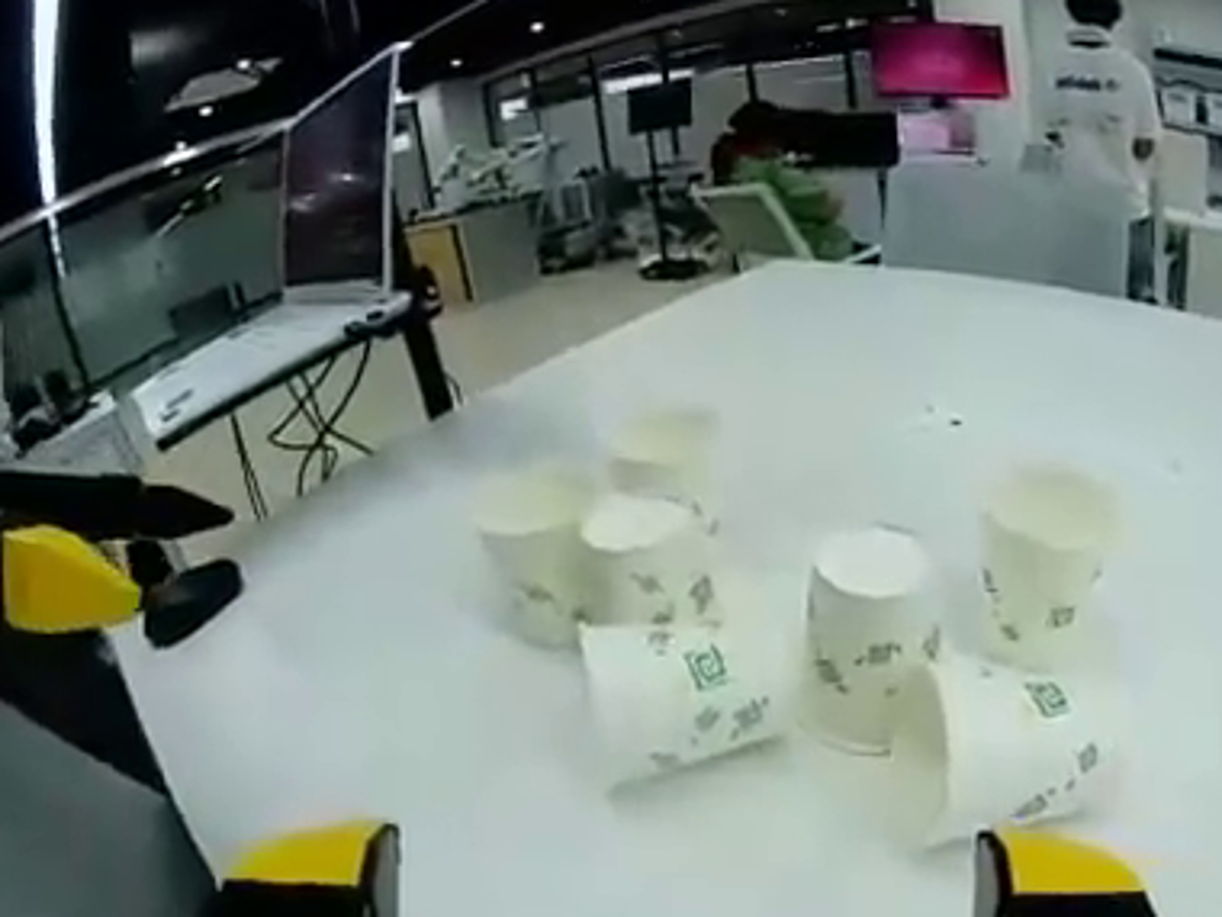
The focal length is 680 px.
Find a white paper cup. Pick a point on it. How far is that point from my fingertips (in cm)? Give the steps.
Where the fingertips would meet: at (737, 781), depth ≈ 12.8 cm
White paper cup: at (647, 542), depth ≈ 30.6 cm
Ahead = object depth - fingertip depth = 30.6 - 12.8 = 17.8 cm
Right of the fingertips ≈ -2.6 cm
Down from the fingertips ≈ -3.9 cm
Distance = √(ahead² + right² + down²) = √(17.8² + (-2.6)² + (-3.9)²) = 18.4 cm
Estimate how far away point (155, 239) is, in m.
3.85
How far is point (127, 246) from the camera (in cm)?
366.8
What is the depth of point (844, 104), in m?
4.31
